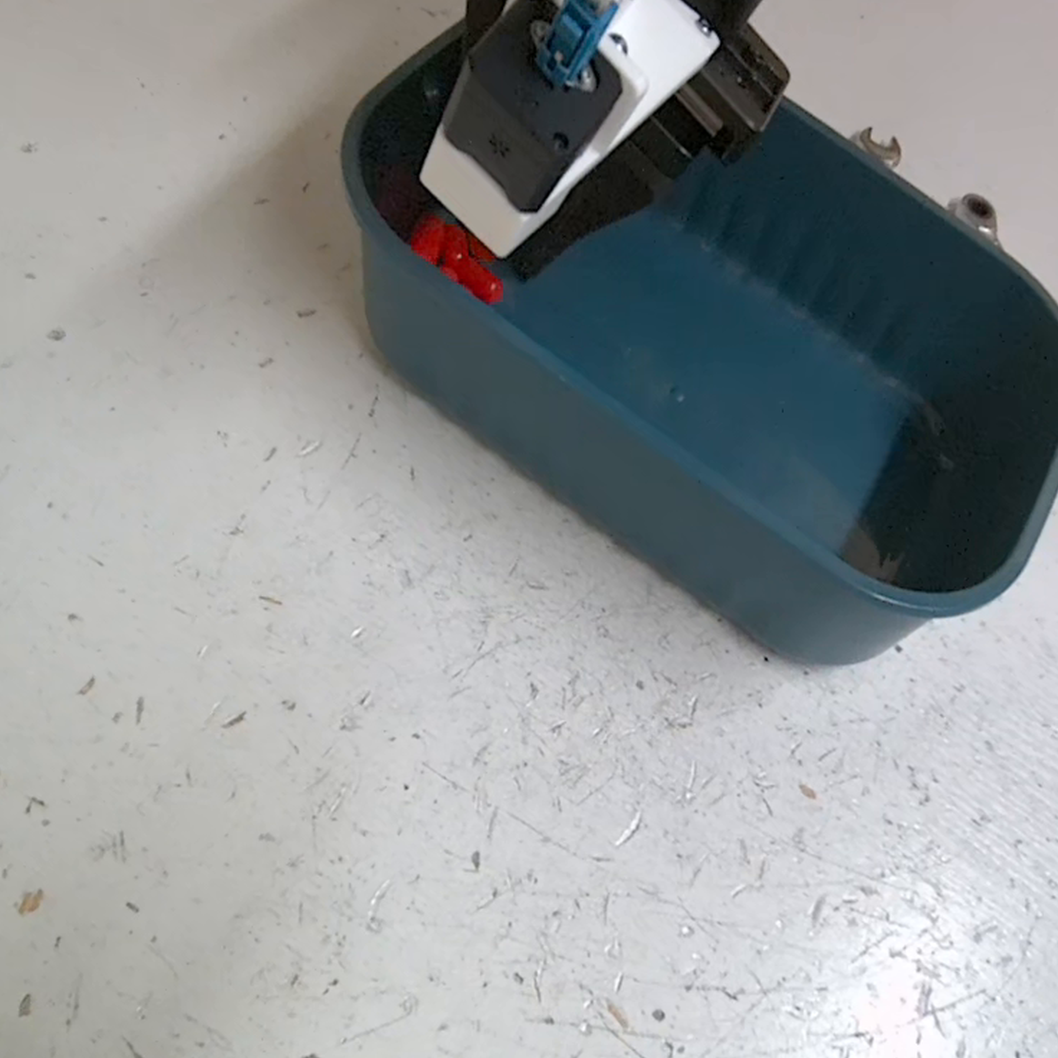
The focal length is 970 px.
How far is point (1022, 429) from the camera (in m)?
0.350
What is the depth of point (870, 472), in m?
0.375
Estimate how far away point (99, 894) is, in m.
0.246
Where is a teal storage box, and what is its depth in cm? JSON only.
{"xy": [779, 374], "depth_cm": 38.4}
